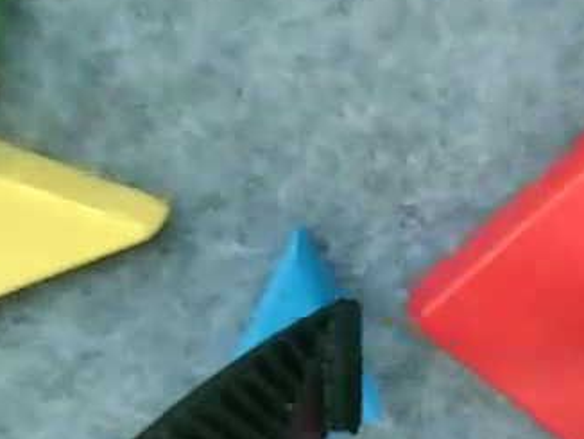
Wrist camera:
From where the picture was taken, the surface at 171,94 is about 0.119 metres away.
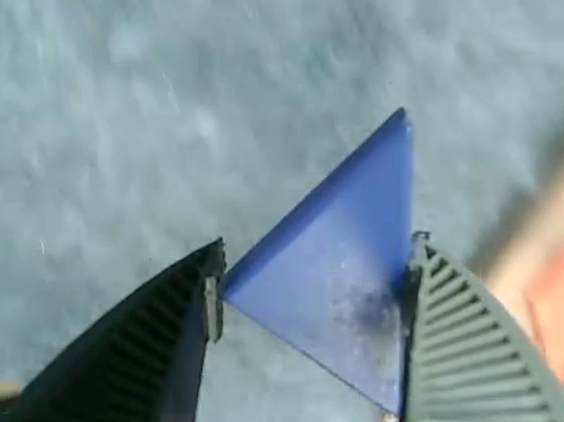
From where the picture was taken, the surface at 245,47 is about 0.131 metres away.
